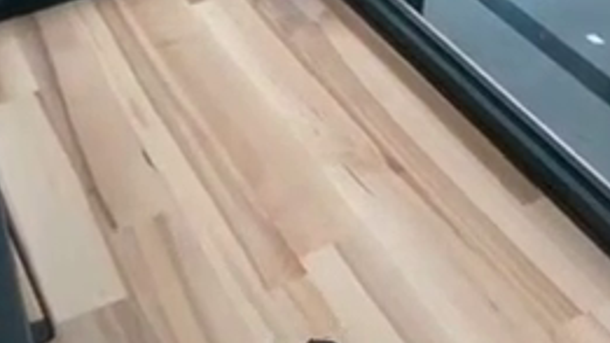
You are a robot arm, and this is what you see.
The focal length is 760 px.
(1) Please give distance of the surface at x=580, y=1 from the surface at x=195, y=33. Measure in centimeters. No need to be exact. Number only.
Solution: 183
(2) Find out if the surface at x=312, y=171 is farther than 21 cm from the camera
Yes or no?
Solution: yes
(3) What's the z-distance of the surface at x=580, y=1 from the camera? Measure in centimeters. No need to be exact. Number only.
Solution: 219
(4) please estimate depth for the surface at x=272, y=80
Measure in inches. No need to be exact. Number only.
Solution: 22
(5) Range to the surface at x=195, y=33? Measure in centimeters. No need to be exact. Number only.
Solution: 60
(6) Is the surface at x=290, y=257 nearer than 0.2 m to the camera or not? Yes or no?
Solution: no
